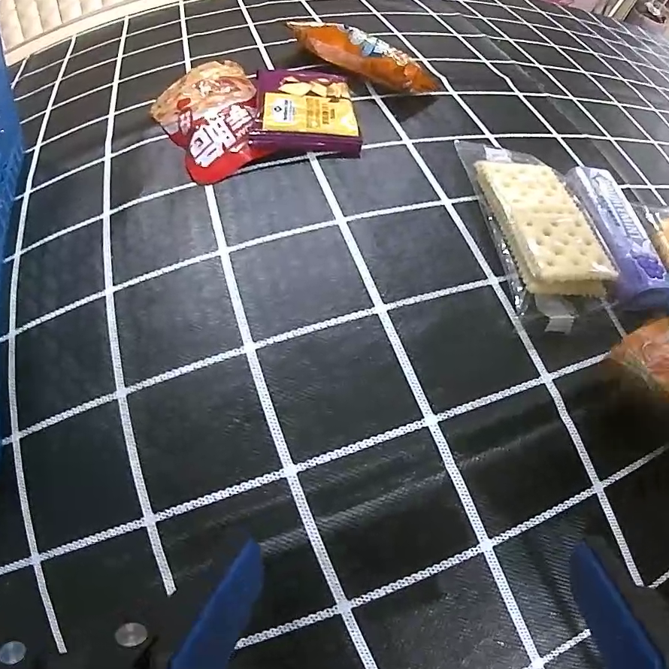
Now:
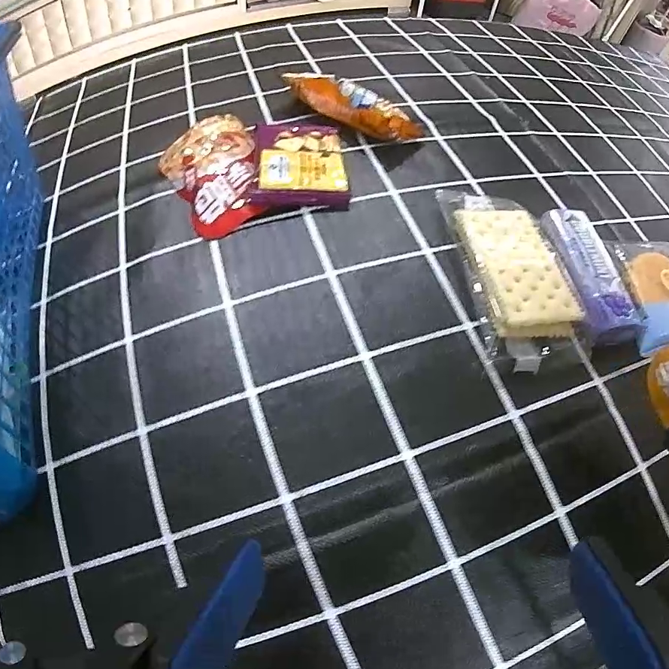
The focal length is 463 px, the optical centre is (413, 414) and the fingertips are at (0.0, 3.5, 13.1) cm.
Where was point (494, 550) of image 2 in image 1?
[530, 530]
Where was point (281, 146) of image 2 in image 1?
[286, 90]
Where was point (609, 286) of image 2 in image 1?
[640, 247]
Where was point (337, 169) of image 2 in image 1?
[347, 115]
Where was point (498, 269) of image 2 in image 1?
[526, 222]
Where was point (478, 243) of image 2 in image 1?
[503, 195]
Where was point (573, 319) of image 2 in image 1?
[606, 278]
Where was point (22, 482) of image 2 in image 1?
out of view
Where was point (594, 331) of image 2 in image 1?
[627, 293]
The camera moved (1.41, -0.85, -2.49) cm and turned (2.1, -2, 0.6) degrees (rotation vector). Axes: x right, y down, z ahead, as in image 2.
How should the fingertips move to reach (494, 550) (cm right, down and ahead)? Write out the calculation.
Match in image 1: (530, 530)
Lens distortion: small
Corrected for the turn = (530, 530) rotated by (-2.1, 2, -0.6) degrees = (550, 548)
Parallax in x = 550 − 494 = 56 px
Pixels from centre = 550 − 413 = 137 px
Depth = (focal length × move right − pixels from centre × move ahead) ÷ parallax = (463 × 1.41 − 137 × (-2.49)) ÷ 56 = (652.83 − (-341.13)) ÷ 56 = 993.96 ÷ 56 = 17.7 cm
Right of the camera ≈ 3.3 cm
Down from the camera ≈ 5.5 cm
From the fingertips = (right, down, depth) − fingertips = (3.3, 5.5, 17.7) − (0.0, 3.5, 13.1) = (3.3, 2.0, 4.6) cm
Between the fingers? no
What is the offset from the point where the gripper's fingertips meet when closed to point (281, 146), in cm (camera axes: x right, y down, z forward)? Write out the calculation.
Match in image 1: (286, 90)
Lens distortion: too large to triangulate
Estimated depth ≈ 22.5 cm
Right of the camera ≈ -7.6 cm
Down from the camera ≈ -15.4 cm
From the fingertips = (right, down, depth) − fingertips = (-7.6, -15.4, 22.5) − (0.0, 3.5, 13.1) = (-7.6, -18.9, 9.4) cm
Between the fingers? no
